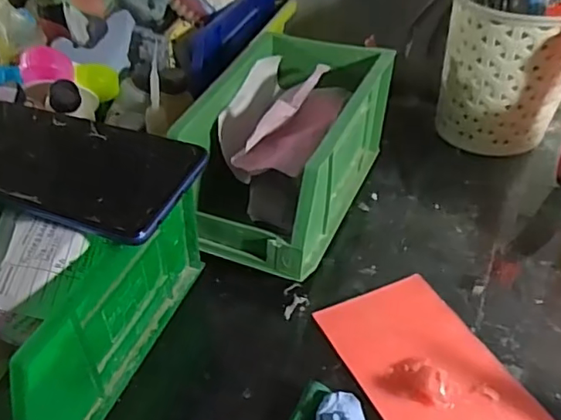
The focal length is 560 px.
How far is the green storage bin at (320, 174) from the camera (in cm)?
38.8
